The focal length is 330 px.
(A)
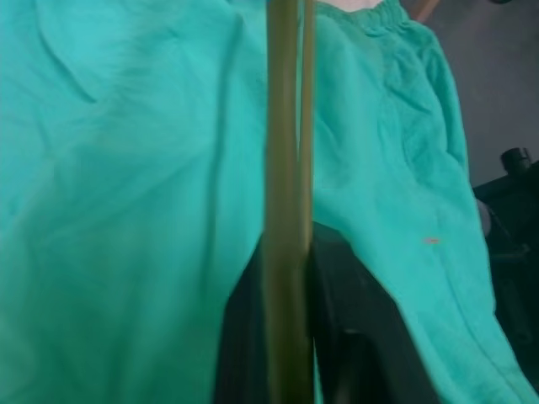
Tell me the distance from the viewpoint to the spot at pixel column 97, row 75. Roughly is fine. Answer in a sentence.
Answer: In this image, the depth of the spot at pixel column 97, row 75 is roughly 6 inches.
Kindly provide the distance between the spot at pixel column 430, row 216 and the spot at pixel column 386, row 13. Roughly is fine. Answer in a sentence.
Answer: The vector from the spot at pixel column 430, row 216 to the spot at pixel column 386, row 13 has a length of 7 inches.
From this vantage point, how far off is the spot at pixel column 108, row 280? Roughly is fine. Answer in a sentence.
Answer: Along the camera's viewing axis, the spot at pixel column 108, row 280 is 5 inches out.
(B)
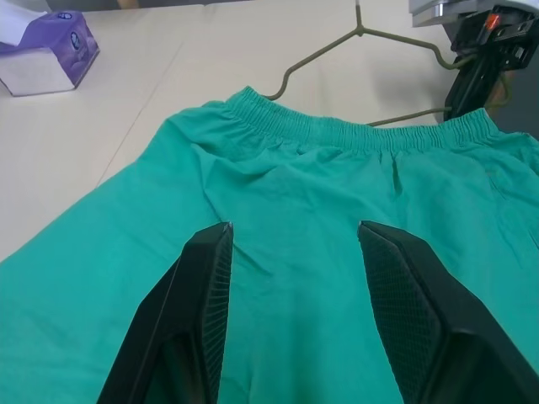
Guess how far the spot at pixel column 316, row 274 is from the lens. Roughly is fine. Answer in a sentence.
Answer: From the viewpoint of this photo, the spot at pixel column 316, row 274 is 8 inches away.
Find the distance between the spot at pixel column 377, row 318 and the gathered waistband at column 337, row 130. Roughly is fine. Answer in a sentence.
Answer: The distance separating the spot at pixel column 377, row 318 and the gathered waistband at column 337, row 130 is roughly 9 inches.
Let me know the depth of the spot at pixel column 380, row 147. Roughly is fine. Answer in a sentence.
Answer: The range from the camera to the spot at pixel column 380, row 147 is 11 inches.
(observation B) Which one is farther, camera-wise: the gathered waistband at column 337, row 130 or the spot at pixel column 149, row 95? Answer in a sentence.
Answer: Of the gathered waistband at column 337, row 130 and the spot at pixel column 149, row 95, the one sitting further away is the spot at pixel column 149, row 95.
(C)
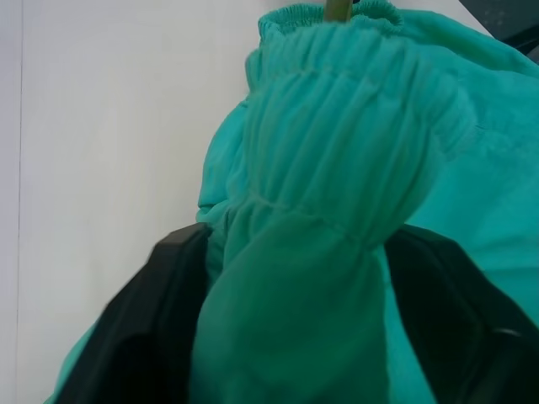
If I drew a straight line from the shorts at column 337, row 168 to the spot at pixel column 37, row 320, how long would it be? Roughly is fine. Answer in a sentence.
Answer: The distance of the shorts at column 337, row 168 from the spot at pixel column 37, row 320 is about 9 inches.
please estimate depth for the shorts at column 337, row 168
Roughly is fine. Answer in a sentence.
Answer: The camera sees the shorts at column 337, row 168 at a depth of 3 inches.
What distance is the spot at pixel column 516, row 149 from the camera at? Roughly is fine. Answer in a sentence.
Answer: From where the picture was taken, the spot at pixel column 516, row 149 is about 7 inches away.
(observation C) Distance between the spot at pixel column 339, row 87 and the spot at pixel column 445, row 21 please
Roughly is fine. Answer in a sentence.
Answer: The spot at pixel column 445, row 21 lies at a distance from the spot at pixel column 339, row 87 of about 7 inches.
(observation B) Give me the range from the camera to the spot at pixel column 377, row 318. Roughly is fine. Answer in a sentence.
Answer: From where the picture was taken, the spot at pixel column 377, row 318 is about 4 inches away.
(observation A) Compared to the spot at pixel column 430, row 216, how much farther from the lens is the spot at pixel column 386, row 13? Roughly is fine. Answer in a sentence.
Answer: Along the optical axis, the spot at pixel column 386, row 13 is offset behind the spot at pixel column 430, row 216 by 3 inches.
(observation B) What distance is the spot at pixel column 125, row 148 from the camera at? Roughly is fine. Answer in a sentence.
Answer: From the lens, the spot at pixel column 125, row 148 is about 14 inches away.
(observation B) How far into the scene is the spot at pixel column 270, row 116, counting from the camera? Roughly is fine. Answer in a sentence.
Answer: The spot at pixel column 270, row 116 lies at roughly 13 inches from the camera.
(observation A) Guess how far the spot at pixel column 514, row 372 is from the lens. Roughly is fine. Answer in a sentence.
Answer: The z-distance from the camera to the spot at pixel column 514, row 372 is 6 inches.
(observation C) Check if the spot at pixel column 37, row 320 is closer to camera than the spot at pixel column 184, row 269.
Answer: No.
